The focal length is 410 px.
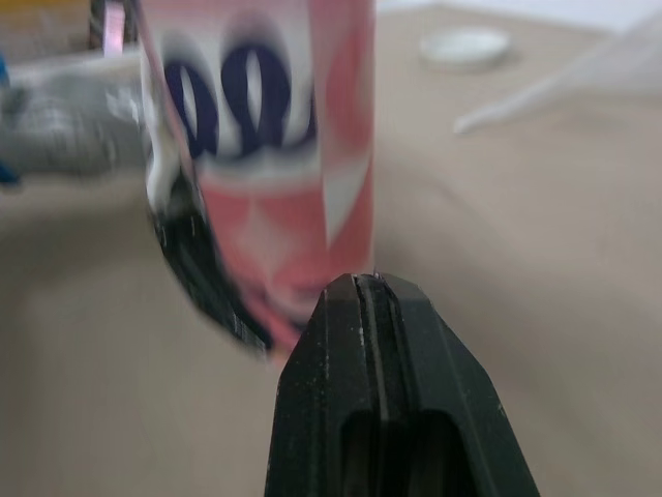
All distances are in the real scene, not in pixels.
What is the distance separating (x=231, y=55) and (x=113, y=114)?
0.604ft

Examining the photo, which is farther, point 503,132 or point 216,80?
point 503,132

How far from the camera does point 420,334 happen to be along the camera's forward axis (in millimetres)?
66

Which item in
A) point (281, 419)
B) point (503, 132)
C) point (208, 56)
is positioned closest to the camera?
point (281, 419)

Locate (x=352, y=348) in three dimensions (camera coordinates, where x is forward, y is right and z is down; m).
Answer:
(0.065, 0.003, 0.016)

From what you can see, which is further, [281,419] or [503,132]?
[503,132]

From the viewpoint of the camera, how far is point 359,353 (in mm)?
64

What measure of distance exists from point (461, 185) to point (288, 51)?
209 millimetres

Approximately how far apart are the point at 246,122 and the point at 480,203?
0.195 meters

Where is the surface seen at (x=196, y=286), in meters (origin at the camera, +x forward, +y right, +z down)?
(0.168, -0.057, 0.016)

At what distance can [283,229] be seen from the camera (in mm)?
119

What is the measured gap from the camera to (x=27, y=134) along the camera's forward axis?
0.222m

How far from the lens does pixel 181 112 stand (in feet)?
0.347

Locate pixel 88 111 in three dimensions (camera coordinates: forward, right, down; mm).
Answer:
(231, -141, -78)

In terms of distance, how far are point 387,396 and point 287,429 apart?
1.5cm

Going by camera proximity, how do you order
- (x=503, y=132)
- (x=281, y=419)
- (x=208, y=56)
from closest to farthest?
(x=281, y=419), (x=208, y=56), (x=503, y=132)

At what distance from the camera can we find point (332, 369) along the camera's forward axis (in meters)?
0.062

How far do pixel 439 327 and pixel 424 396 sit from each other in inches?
0.59

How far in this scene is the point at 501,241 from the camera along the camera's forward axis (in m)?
0.225

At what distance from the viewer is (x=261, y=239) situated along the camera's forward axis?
122 mm

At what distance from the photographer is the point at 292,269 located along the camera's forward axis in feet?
0.420
